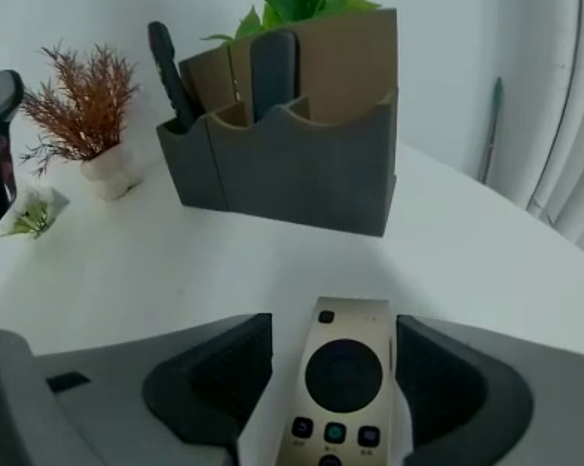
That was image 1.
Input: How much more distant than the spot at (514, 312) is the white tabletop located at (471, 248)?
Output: 4.1 cm
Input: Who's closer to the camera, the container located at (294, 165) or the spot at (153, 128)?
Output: The container located at (294, 165)
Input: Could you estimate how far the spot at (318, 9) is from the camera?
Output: 21.4 cm
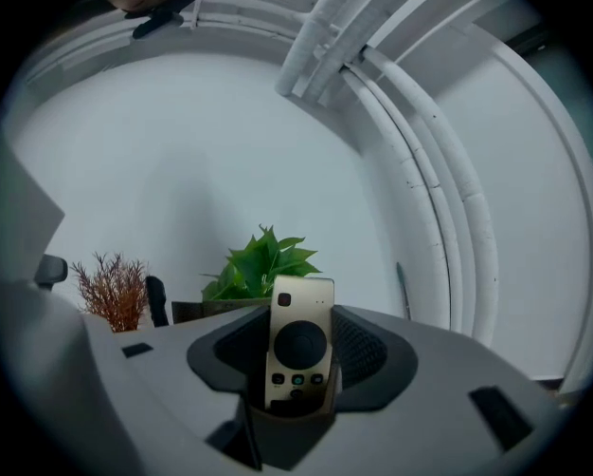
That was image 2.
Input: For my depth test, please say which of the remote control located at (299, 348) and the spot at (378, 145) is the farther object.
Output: The spot at (378, 145)
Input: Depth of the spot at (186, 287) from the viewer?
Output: 34.1 cm
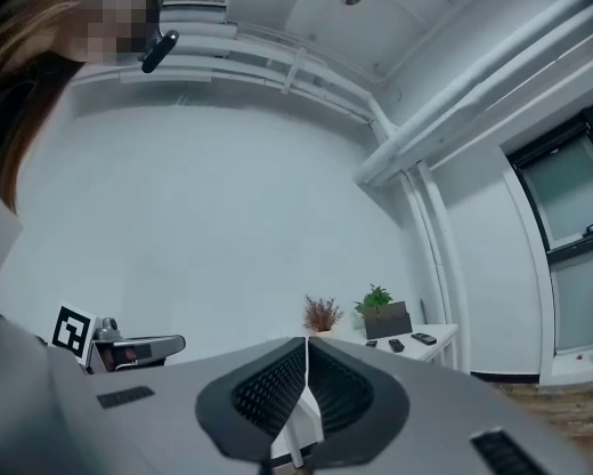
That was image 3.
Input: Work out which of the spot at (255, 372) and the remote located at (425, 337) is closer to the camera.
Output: The spot at (255, 372)
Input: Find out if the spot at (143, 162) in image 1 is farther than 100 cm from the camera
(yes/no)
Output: No
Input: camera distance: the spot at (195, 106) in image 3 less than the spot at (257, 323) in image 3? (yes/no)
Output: No
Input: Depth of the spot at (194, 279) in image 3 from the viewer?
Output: 81.0 cm
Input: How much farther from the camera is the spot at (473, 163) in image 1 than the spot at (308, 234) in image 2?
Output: 20.0 cm
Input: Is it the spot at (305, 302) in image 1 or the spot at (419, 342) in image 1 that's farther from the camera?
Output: The spot at (305, 302) in image 1
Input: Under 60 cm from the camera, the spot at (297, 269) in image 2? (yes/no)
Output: Yes
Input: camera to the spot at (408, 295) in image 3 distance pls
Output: 136.6 cm
